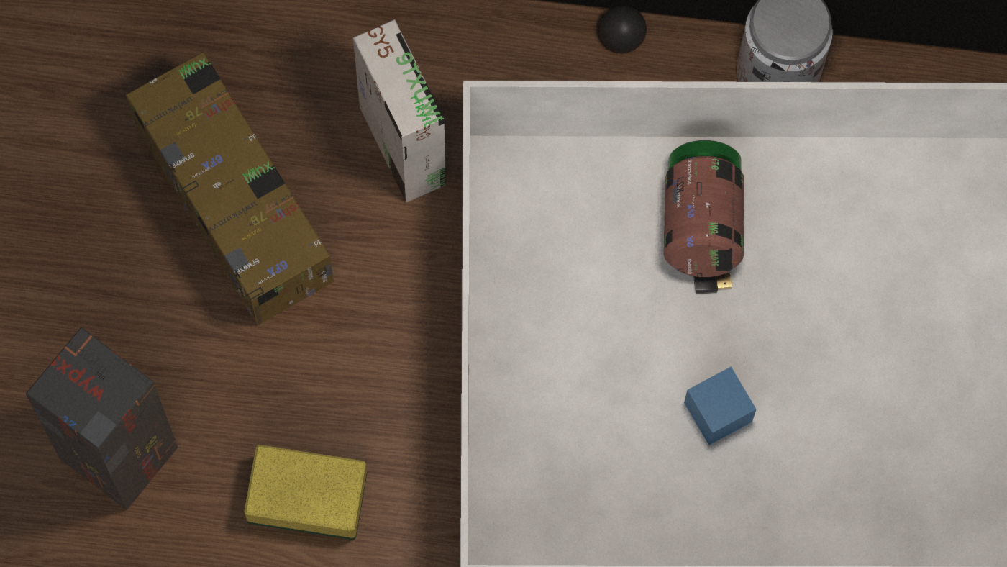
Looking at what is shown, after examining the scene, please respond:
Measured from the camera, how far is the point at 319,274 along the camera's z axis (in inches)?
101.17

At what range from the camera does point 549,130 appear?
8.642 feet

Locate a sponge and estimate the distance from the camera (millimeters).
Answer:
(306, 492), 2522 millimeters

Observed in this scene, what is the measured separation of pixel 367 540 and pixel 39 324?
0.327 metres

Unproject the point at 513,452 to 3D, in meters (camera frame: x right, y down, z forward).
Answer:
(0.008, 0.137, 2.568)

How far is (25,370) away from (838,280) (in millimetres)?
671

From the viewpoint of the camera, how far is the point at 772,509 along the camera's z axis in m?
2.556

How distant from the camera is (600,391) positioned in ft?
8.474

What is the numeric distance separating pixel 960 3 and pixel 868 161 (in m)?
0.229

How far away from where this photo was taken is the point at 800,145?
2647mm

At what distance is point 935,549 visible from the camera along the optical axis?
8.357 ft

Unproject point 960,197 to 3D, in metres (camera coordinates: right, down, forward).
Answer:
(0.380, -0.072, 2.635)

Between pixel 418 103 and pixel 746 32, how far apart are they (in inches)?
11.25

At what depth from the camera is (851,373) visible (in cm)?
258.9

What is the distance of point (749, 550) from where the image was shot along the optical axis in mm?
2546
